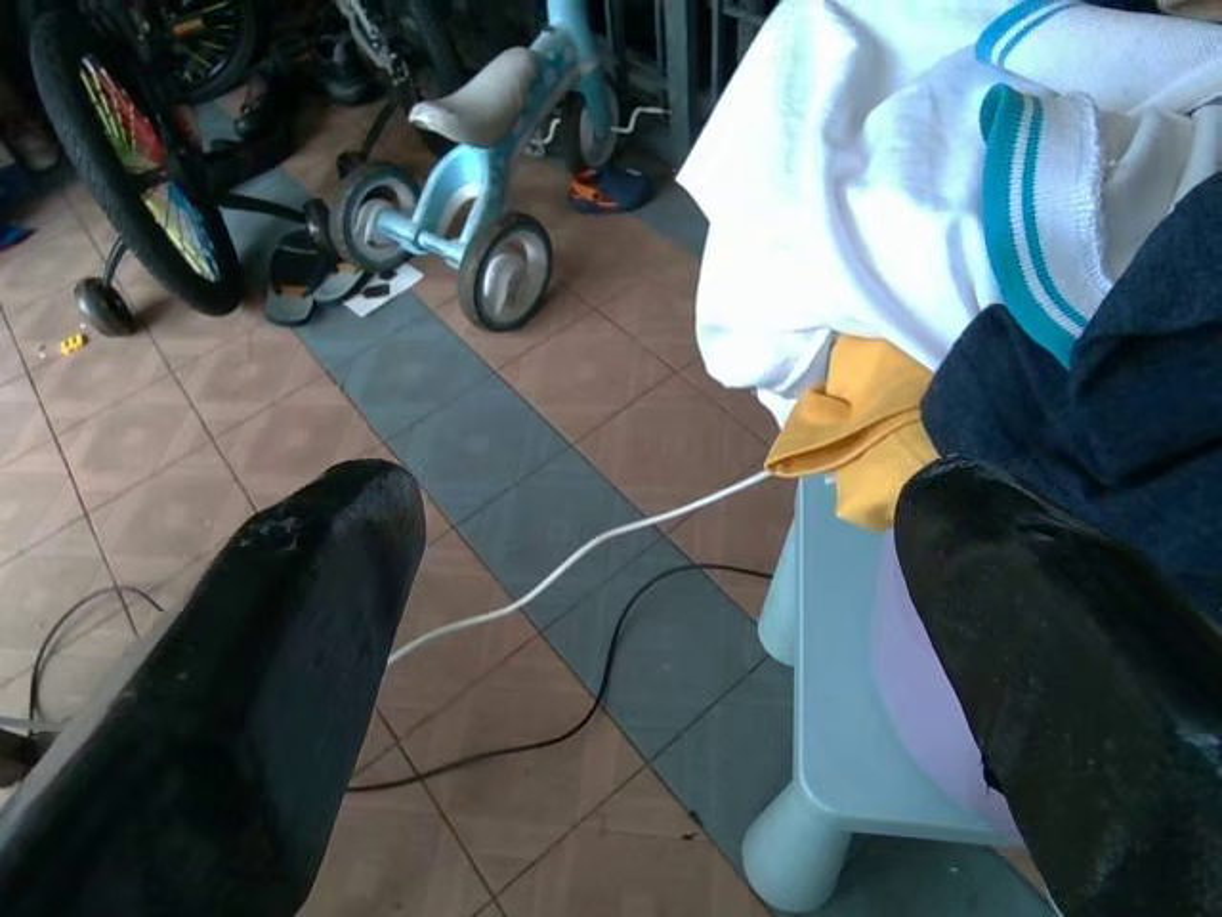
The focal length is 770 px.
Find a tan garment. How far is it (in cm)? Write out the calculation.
Position in the image: (860, 428)
Edges: (836, 479), (909, 360)
Apparent size = √((909 - 836)² + (479 - 360)²) = 140 px
Physical size ≈ 4.6 cm
Distance = focal length · physical size / apparent size = 770 · 4.6 / 140 = 25.3 cm
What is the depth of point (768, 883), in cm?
71.9
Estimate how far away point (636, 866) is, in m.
0.774
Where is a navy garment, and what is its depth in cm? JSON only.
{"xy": [1114, 434], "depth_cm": 19.0}
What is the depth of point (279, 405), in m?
1.113
